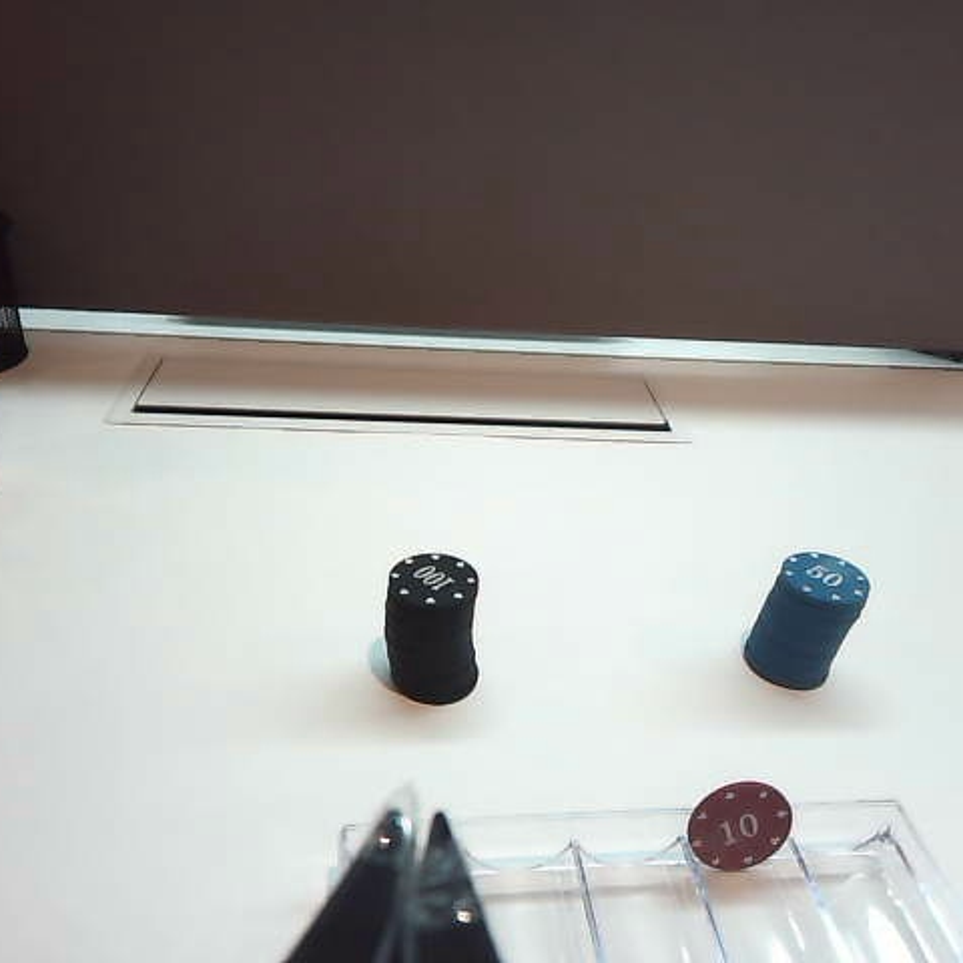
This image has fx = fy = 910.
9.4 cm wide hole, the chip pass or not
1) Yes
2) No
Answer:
1
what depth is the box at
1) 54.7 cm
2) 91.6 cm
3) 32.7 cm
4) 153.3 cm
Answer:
3
